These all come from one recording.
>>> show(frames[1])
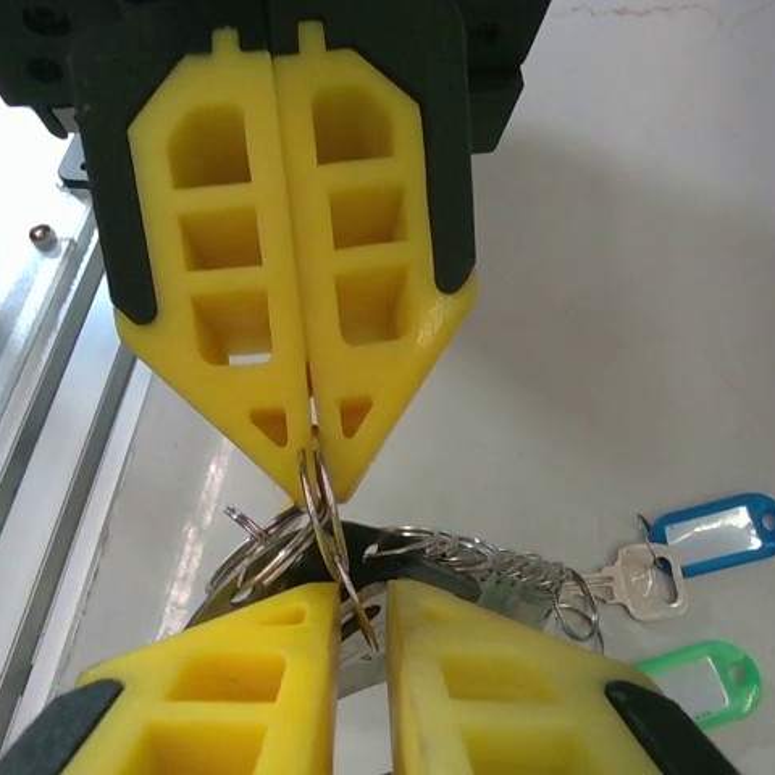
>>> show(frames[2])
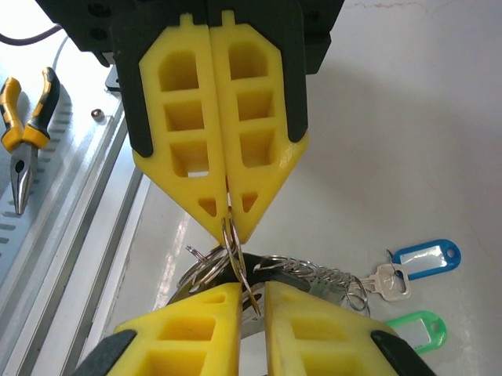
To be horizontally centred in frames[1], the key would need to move left.
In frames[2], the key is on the right.
